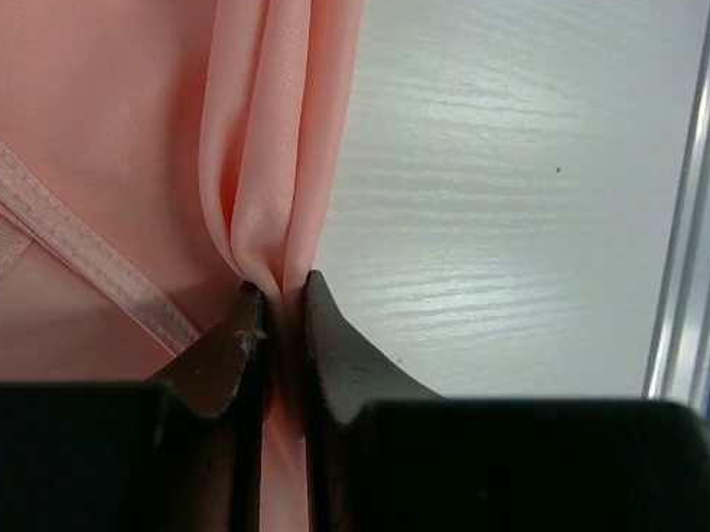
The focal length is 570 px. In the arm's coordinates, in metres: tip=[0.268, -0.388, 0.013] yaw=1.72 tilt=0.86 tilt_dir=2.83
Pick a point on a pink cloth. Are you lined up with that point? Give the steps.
Pink cloth: pixel (85, 68)
Spot straight below the gripper: (269, 279)
Gap right in the picture ≈ -0.047 m
Gap up in the picture ≈ 0.054 m
Picture right, in the arm's axes = (cos(yaw), sin(yaw)) = (cos(1.72), sin(1.72)) = (-0.149, 0.989)
Picture up, in the arm's axes = (-sin(yaw), cos(yaw)) = (-0.989, -0.149)
Move = gap right × picture right + gap up × picture up = -0.047 × (-0.149, 0.989) + 0.054 × (-0.989, -0.149) = (-0.046, -0.055) m
New position = tip + move = (0.268, -0.388) + (-0.046, -0.055) = (0.222, -0.443) m
Length of the move = √((-0.046)² + (-0.055)²) = 0.072 m
Lined up (within 0.02 m)? 0.072 ≥ 0.02, so no
